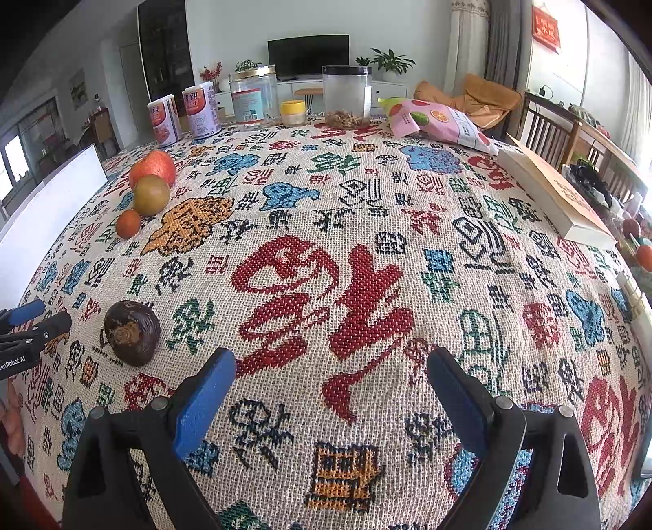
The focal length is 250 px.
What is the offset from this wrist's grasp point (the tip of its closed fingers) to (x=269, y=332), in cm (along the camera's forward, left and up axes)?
(1.0, 3.5, 0.7)

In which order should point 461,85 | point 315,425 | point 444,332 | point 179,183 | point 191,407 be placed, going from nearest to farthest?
point 191,407 → point 315,425 → point 444,332 → point 179,183 → point 461,85

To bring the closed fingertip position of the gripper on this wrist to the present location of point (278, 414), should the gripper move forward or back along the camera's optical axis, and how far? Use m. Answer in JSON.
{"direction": "back", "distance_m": 0.020}

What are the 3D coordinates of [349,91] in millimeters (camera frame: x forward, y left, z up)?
(324, -31, 307)

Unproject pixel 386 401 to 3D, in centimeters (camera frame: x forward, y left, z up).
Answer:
(11.1, -2.8, -5.9)

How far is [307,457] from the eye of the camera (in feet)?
0.312

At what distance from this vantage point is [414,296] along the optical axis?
15.0 cm

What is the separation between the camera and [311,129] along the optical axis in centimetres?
37.3

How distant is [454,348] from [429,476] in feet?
0.238

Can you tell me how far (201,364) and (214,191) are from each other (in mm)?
201

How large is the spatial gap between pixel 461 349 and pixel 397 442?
64mm

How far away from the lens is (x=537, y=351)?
118 millimetres

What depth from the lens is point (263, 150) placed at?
12.44 inches

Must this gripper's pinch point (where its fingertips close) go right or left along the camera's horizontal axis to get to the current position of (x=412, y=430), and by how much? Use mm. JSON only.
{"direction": "right", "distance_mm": 39}

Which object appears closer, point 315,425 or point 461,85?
point 315,425

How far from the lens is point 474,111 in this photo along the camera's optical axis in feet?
3.744

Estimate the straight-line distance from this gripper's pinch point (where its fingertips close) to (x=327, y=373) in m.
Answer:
0.013

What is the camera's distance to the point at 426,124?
0.311m

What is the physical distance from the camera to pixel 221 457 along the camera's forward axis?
0.303 ft

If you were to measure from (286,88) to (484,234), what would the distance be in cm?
276.7

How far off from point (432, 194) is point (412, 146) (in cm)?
14.2

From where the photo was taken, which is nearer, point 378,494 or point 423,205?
point 378,494

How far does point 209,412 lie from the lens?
7.8 centimetres

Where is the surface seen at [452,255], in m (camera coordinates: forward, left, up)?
(0.175, -0.093, 0.020)

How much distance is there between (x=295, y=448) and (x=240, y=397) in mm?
39

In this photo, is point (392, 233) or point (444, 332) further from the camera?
point (392, 233)

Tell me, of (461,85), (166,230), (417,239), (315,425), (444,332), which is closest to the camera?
(315,425)
